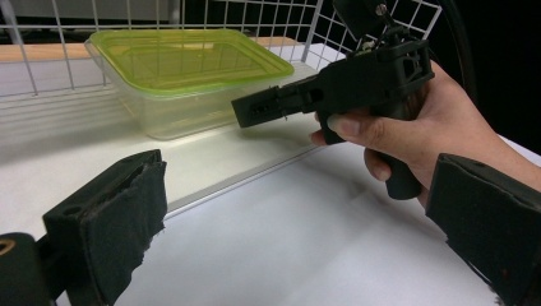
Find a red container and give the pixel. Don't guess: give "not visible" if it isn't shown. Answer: not visible
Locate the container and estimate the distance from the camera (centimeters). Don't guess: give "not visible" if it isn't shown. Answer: column 184, row 77, 29.8 centimeters
